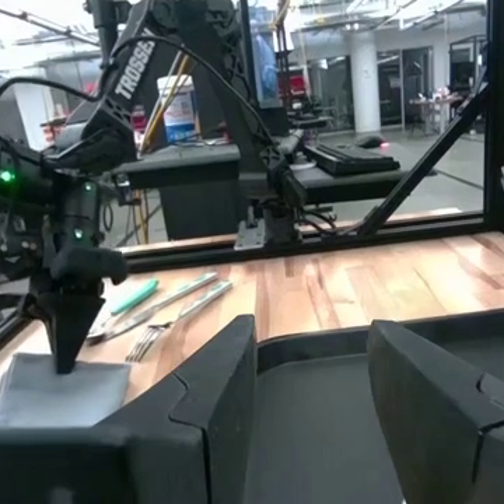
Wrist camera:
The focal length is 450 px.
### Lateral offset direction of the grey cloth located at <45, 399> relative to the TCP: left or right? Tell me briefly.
Left, I think.

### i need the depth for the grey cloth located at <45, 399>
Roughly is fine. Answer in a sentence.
Its depth is about 17 inches.

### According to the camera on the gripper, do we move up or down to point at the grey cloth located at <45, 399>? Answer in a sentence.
Move down in the image.

